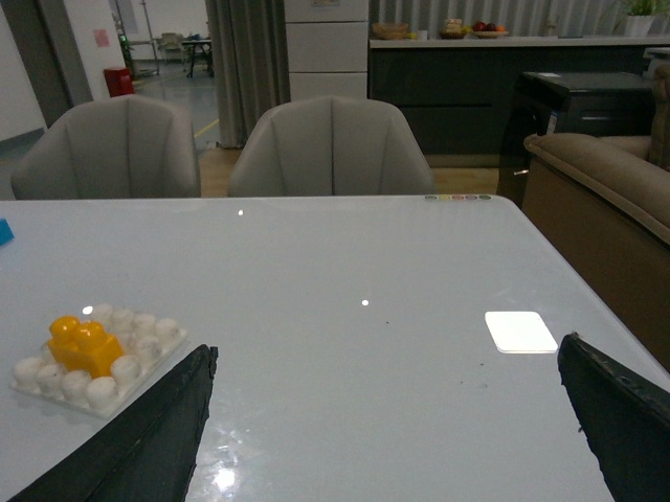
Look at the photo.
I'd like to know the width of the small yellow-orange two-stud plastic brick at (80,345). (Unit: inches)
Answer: 2.5 in
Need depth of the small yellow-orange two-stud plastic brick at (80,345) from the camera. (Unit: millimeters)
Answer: 394 mm
